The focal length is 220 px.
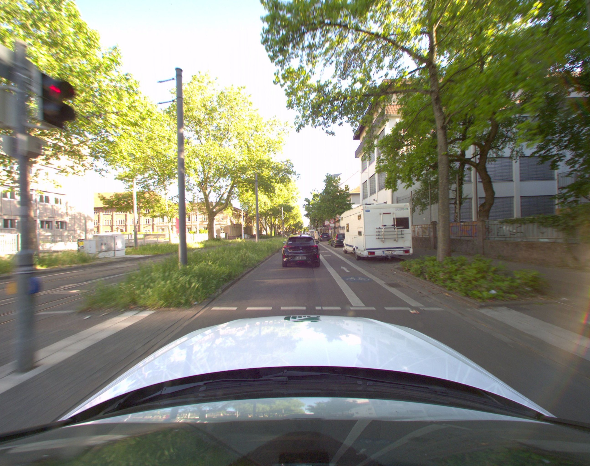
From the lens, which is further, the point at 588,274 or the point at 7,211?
the point at 7,211

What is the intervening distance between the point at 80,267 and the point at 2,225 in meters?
41.8

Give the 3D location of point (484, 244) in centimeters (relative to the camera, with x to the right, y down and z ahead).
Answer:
(883, 61, 1049)

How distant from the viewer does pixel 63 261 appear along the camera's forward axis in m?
11.9

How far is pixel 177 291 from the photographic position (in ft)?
16.3

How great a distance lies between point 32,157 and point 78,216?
60.5 meters

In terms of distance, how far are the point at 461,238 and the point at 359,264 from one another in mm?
6180

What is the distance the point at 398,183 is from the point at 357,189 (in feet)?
56.2

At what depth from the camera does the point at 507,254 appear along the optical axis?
30.7 ft

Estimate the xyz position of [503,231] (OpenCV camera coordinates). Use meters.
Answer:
(8.90, -0.02, 9.60)

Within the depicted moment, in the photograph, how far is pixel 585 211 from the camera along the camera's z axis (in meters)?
6.43

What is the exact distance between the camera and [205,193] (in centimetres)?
3095

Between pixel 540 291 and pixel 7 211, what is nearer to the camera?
pixel 540 291

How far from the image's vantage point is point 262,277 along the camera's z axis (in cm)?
795

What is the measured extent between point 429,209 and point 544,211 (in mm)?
10754

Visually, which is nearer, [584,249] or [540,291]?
[540,291]

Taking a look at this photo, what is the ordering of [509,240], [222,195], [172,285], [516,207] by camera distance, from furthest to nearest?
[222,195] > [516,207] > [509,240] > [172,285]

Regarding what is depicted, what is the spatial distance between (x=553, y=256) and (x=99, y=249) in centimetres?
2284

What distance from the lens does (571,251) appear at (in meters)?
7.07

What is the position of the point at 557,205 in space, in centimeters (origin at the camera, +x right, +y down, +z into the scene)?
(1387, -139, 1187)

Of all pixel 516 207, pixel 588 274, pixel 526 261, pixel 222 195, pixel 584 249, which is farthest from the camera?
pixel 222 195

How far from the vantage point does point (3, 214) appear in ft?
112

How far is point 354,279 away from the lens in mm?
7579
